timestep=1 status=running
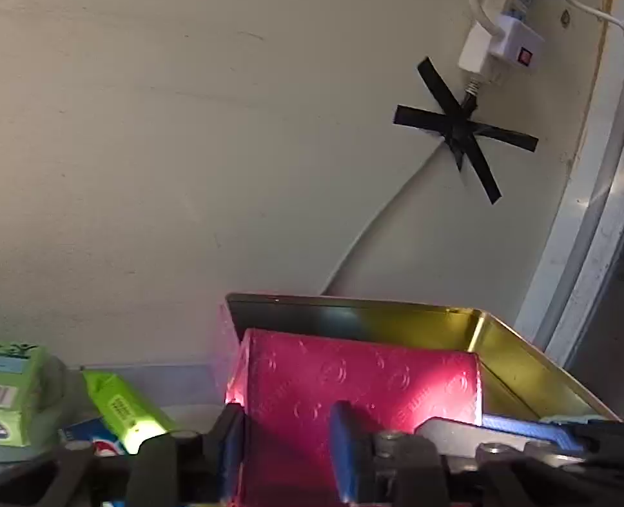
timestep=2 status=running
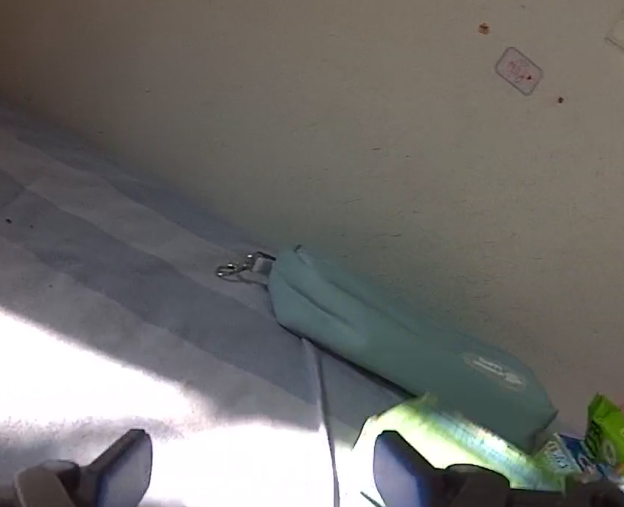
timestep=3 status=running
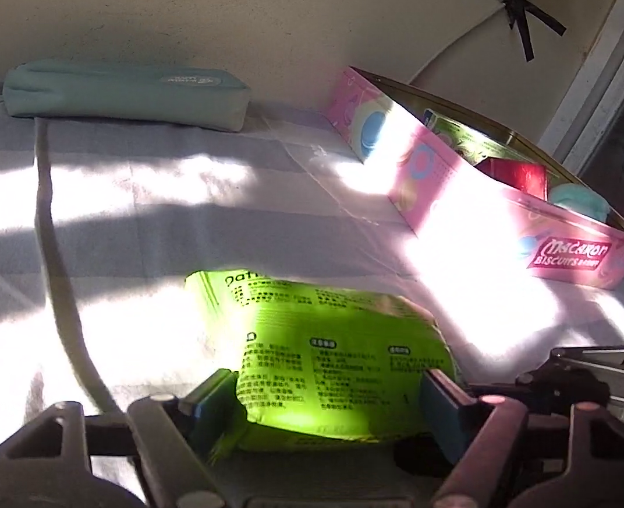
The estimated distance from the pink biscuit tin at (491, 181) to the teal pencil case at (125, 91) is 269 mm.
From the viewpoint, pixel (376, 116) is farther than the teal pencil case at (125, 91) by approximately 97 mm.
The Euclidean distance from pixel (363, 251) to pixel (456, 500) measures 217 mm.
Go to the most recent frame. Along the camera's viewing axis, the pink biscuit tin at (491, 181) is 266 mm out.
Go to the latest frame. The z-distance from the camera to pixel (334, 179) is 344 mm.
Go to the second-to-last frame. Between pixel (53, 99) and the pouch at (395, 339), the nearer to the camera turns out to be the pouch at (395, 339).
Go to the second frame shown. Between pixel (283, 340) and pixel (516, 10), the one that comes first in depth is pixel (283, 340).
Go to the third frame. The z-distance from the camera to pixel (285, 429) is 117 mm.
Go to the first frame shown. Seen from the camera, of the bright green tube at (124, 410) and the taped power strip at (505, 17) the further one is the taped power strip.
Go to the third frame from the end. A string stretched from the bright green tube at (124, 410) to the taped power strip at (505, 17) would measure 418 mm.
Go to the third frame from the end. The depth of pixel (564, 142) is 558 mm.
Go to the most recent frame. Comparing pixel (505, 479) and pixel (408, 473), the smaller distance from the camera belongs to pixel (505, 479).
